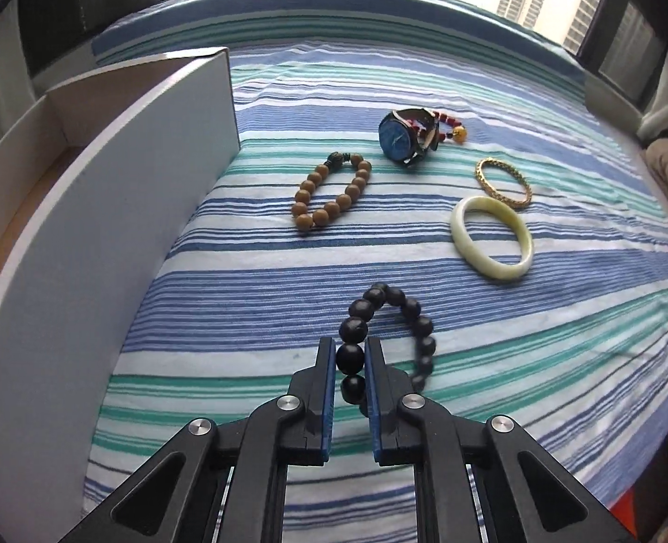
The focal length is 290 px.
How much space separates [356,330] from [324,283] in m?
0.060

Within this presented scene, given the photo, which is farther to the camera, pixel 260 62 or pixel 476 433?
pixel 260 62

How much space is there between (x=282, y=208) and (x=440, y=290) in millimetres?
126

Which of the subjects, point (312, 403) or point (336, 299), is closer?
point (312, 403)

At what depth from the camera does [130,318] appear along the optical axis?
15.2cm

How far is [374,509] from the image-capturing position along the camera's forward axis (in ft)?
0.378

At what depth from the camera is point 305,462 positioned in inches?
2.60

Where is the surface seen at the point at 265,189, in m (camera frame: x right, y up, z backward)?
(-0.054, 0.064, -0.215)

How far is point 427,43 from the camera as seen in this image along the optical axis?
437mm

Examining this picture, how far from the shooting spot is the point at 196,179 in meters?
0.188

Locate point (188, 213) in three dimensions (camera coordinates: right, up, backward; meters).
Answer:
(-0.108, 0.043, -0.192)

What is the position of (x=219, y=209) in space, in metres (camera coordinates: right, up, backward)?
(-0.086, 0.046, -0.201)

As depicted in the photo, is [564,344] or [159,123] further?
[564,344]

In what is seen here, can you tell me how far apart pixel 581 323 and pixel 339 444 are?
216mm

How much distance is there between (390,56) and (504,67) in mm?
326

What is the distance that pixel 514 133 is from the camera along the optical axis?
1.005 ft

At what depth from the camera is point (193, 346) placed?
15.3cm

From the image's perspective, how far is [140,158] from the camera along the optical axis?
0.410ft

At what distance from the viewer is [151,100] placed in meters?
0.115

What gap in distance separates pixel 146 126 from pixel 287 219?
117mm

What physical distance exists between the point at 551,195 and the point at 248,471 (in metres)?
0.355

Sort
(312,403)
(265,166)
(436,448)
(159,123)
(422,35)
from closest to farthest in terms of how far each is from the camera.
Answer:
(436,448) → (312,403) → (159,123) → (265,166) → (422,35)

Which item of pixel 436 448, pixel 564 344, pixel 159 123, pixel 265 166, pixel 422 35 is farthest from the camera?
pixel 422 35
